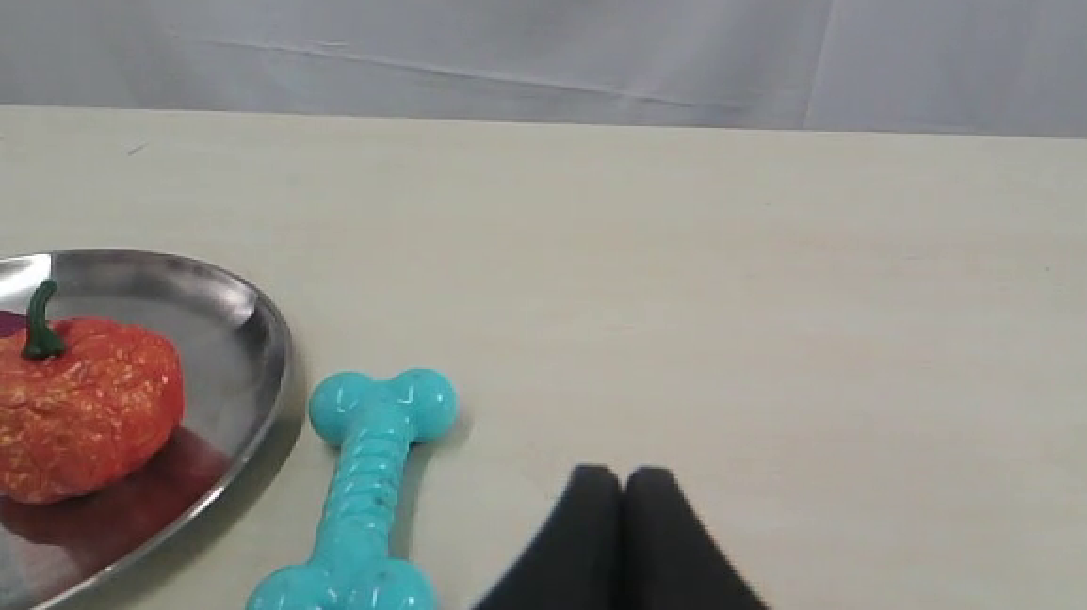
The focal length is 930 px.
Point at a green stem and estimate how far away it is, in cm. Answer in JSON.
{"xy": [44, 343], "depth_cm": 35.5}
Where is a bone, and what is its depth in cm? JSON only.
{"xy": [362, 601], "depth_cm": 29.9}
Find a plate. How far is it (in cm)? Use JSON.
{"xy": [61, 546], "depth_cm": 34.5}
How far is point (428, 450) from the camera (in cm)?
39.1
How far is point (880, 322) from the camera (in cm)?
46.8
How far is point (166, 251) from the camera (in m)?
0.530
